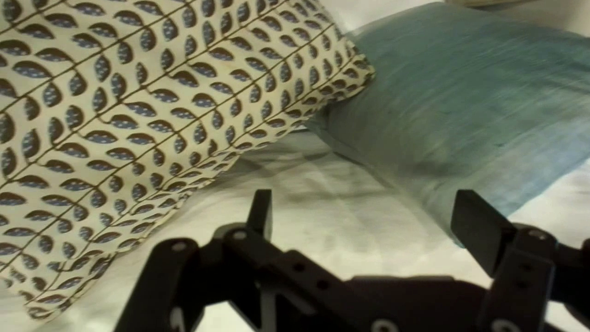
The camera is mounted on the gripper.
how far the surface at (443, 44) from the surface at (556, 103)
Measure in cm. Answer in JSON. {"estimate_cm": 14}
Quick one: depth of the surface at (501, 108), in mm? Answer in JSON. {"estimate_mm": 307}
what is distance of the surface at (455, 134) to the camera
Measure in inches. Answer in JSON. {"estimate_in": 12}
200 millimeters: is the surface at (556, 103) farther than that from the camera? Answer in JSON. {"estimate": true}
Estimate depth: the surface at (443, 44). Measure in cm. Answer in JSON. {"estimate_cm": 39}
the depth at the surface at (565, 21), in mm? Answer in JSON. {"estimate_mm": 469}
